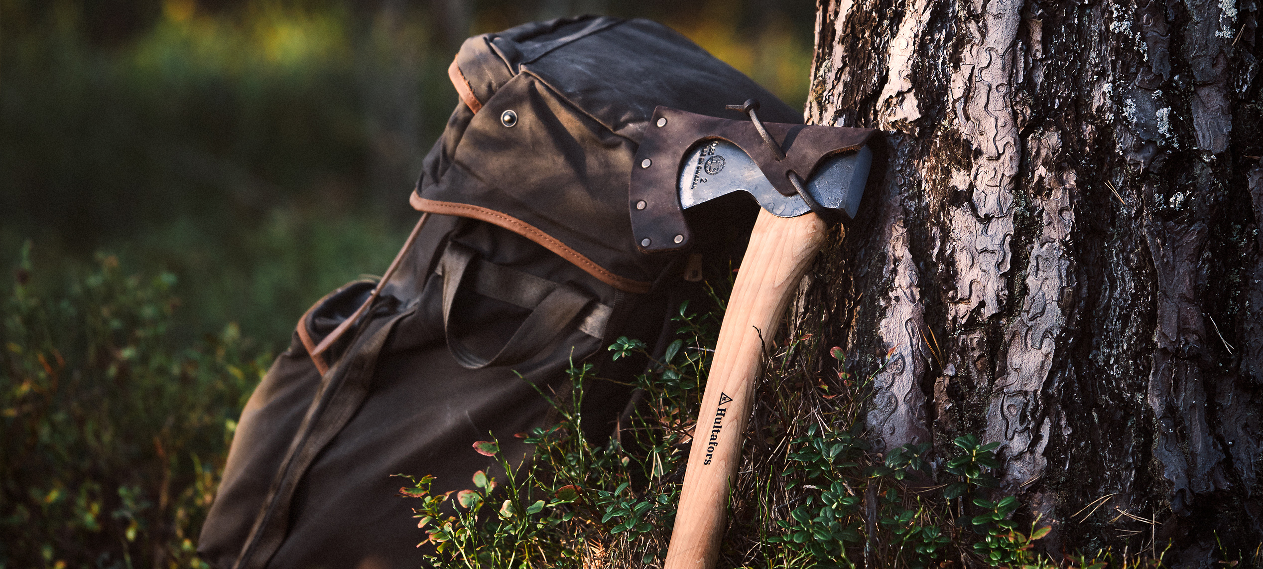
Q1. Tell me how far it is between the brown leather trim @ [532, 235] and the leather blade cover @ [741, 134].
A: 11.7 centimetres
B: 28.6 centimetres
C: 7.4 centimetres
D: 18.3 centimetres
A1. D

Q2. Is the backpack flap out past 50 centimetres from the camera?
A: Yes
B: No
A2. A

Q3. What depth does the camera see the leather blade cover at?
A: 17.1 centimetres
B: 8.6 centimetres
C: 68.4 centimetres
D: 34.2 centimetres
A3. C

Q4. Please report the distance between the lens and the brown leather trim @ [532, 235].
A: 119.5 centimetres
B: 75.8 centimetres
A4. B

